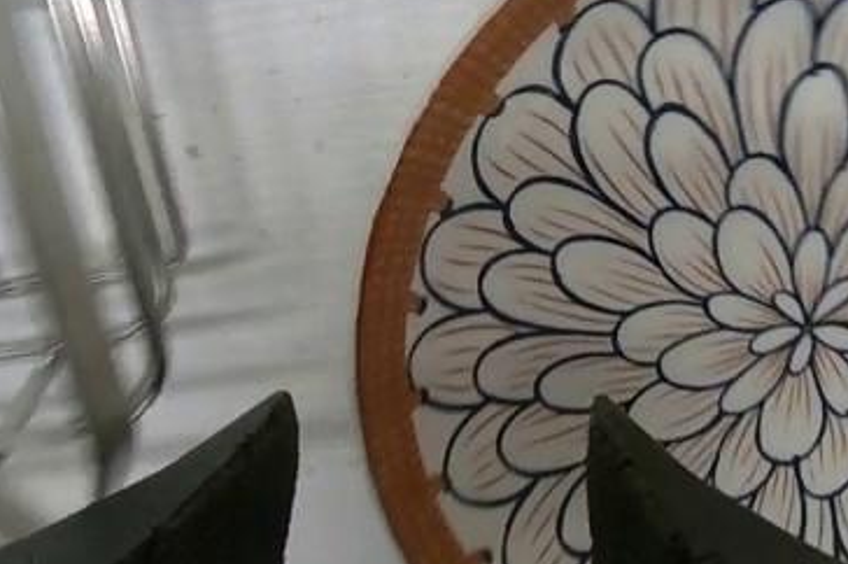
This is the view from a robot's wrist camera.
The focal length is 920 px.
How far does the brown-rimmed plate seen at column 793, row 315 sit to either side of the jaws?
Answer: right by 8 cm
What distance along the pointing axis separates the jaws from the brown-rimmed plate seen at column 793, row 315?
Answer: around 6 cm
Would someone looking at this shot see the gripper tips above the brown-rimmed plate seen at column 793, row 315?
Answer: no
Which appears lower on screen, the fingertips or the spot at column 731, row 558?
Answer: the spot at column 731, row 558
